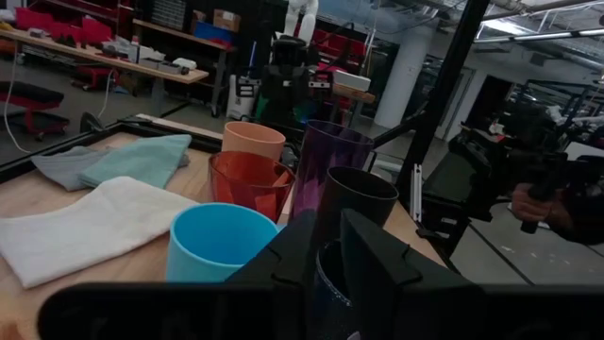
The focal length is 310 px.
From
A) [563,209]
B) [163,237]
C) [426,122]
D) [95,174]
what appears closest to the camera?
[163,237]

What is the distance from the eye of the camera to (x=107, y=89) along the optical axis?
13.100ft

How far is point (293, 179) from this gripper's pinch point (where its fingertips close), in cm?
22.3

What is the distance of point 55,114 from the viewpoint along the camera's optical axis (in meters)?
2.653

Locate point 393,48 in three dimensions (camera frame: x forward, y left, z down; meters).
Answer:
(5.160, -1.512, -2.108)

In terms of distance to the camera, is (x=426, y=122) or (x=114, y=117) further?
(x=114, y=117)

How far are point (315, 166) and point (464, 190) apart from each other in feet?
2.538

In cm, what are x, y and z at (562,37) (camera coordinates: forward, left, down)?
(458.5, -393.0, -205.6)

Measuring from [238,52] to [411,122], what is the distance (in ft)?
14.188

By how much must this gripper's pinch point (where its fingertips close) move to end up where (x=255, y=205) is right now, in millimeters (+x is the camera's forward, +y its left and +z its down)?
(190, 58, 13)

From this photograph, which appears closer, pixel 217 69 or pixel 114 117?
pixel 114 117

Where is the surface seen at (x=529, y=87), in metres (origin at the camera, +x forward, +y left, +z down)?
(4.890, -3.658, -1.384)

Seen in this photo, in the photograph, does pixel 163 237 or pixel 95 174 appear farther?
pixel 95 174

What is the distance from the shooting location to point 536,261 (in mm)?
2997

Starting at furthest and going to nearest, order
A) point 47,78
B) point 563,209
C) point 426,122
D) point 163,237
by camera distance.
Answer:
point 47,78 → point 426,122 → point 563,209 → point 163,237

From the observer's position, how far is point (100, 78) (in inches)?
153.66

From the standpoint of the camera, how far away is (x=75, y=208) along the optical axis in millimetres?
409

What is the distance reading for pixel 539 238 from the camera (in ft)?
11.915

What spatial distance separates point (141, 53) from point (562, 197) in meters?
2.527

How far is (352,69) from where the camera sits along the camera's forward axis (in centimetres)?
370.7

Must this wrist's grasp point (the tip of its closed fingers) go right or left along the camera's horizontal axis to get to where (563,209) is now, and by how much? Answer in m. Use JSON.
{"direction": "right", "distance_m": 0.475}

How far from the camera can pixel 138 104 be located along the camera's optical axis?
12.860ft

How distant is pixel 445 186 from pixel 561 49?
17.833 feet

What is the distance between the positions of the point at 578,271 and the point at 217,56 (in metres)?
5.080

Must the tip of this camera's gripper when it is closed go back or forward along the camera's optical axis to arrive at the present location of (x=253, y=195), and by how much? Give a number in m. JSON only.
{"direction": "forward", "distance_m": 0.186}

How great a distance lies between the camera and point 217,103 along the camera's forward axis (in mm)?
4606

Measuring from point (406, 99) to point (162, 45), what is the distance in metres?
3.953
